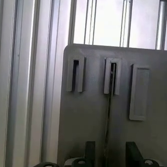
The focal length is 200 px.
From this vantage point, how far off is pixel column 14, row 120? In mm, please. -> About 223mm.
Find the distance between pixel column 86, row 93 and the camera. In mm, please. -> About 211mm.
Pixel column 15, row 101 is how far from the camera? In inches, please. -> About 8.8in.
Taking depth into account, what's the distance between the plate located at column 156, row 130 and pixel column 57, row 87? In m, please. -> About 0.118m.
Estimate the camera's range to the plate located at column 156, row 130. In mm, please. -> About 207mm.
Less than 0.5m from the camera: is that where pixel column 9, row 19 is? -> Yes.
